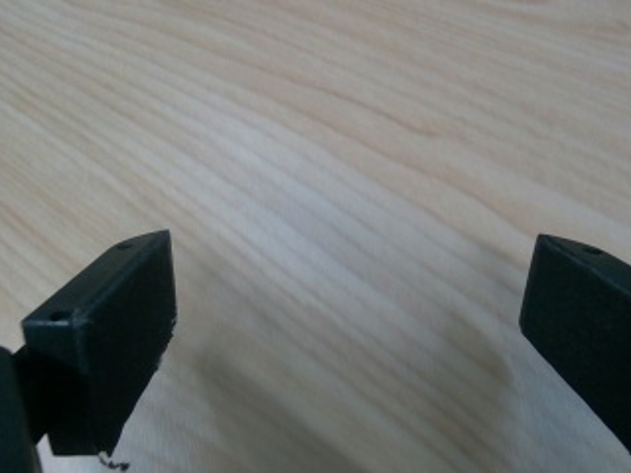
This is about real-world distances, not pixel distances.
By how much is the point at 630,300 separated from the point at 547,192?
73 millimetres

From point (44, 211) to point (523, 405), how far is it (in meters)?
0.146

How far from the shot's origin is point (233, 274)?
120mm

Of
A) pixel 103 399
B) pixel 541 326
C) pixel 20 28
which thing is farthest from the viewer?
pixel 20 28

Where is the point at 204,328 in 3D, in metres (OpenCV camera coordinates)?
(-0.030, 0.024, 0.113)

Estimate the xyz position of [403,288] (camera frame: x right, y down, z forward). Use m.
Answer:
(0.024, 0.014, 0.118)

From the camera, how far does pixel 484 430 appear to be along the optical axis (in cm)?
10.0

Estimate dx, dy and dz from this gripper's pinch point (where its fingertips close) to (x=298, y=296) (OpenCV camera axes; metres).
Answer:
(-0.011, 0.008, 0.004)

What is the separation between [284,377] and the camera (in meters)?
0.106

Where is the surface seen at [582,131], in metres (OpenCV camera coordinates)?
(0.090, -0.036, 0.146)

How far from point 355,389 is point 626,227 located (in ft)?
0.306

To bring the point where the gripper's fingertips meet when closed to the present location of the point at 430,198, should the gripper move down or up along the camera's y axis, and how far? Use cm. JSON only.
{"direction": "up", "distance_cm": 2.0}

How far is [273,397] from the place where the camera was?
10.4cm

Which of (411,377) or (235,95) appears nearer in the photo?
(411,377)

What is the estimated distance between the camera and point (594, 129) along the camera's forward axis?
14.6 centimetres

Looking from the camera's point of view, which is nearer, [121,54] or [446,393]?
[446,393]

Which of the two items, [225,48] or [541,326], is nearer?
[541,326]

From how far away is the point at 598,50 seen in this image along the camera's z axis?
0.545 feet

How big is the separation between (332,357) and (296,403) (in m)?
0.014

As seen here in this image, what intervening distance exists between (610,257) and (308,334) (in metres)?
0.068

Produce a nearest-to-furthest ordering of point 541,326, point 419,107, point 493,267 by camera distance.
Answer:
point 541,326 < point 493,267 < point 419,107

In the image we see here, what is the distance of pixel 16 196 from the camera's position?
134mm

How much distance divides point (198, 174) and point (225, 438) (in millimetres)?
80

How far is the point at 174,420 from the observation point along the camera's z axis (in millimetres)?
101

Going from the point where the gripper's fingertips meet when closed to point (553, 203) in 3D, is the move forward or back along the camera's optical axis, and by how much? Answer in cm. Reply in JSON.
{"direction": "forward", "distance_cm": 1.9}

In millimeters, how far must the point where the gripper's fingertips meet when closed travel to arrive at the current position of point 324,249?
13

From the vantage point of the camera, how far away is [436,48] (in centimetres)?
16.8
